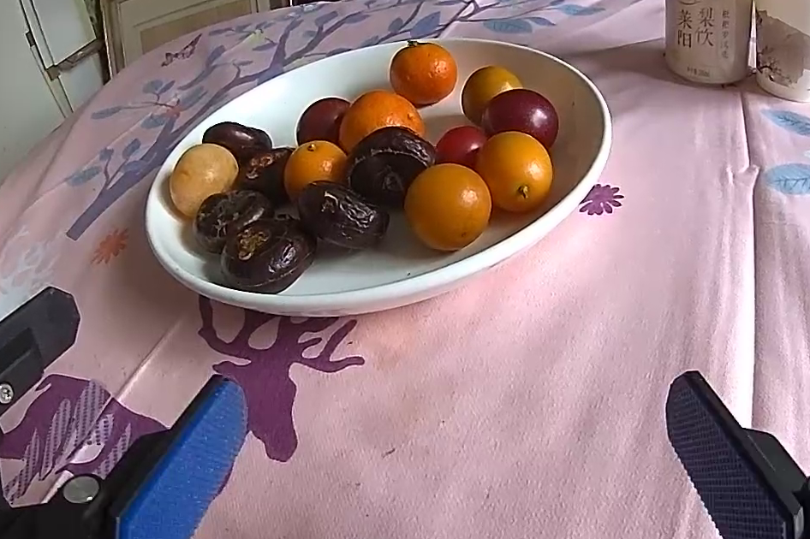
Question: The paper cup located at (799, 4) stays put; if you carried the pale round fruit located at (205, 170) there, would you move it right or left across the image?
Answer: right

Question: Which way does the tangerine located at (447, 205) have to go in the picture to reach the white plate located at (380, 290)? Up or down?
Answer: down

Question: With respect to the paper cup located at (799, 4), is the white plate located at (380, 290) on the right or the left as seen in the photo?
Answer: left

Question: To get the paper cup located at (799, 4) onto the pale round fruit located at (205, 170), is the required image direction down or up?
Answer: down

